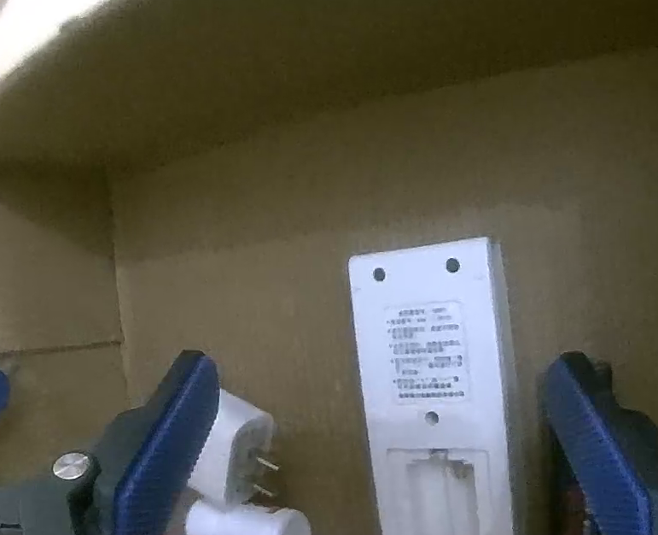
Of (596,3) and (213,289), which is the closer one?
(596,3)

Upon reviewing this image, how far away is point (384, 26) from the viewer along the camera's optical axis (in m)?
0.117

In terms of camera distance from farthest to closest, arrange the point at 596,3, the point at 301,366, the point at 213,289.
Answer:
the point at 213,289 > the point at 301,366 > the point at 596,3

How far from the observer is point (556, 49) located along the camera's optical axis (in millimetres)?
133

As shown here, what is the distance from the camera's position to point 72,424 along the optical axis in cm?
21.7

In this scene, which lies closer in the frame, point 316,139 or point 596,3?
point 596,3

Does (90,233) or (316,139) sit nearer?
(316,139)

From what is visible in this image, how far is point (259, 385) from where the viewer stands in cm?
20.5

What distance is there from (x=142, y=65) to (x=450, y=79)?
0.310ft

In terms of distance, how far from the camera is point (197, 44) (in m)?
0.117

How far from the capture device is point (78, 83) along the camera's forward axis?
128 mm

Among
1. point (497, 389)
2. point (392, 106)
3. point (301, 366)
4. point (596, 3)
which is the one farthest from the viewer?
point (301, 366)

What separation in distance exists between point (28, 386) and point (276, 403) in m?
0.112

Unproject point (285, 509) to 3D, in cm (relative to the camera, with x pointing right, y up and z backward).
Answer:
(-1.9, -9.5, -18.9)

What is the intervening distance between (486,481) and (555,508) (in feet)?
0.086

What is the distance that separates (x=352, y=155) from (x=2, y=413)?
181mm

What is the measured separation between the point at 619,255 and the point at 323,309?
0.339 feet

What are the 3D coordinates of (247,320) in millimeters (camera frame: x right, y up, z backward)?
(-33, -21, -208)

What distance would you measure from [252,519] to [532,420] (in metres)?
0.112

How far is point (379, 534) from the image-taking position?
17.6 centimetres

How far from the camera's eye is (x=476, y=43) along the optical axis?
129 millimetres

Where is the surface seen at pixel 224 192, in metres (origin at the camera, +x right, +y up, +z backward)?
(-0.043, 0.030, -0.213)

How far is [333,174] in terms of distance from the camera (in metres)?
0.186
